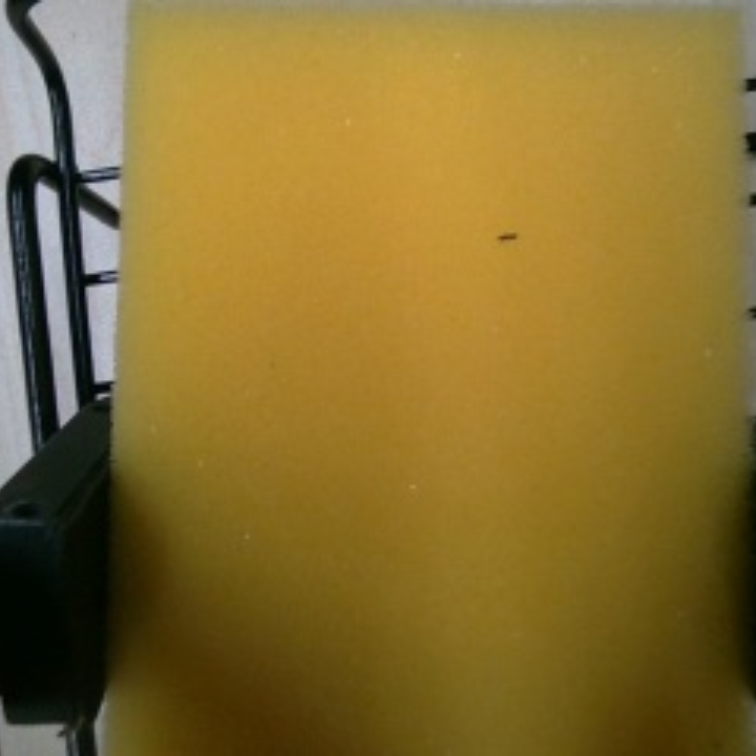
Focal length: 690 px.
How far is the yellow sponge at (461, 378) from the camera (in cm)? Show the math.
Physical size ≈ 6.1 cm
Edges: (118, 378), (744, 378)
Size in the image = 744 - 118 = 626 px
Distance = focal length × physical size / size in the image = 690 × 6.1 / 626 = 6.7 cm
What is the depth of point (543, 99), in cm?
6.3
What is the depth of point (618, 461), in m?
0.062
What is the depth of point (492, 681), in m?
0.061
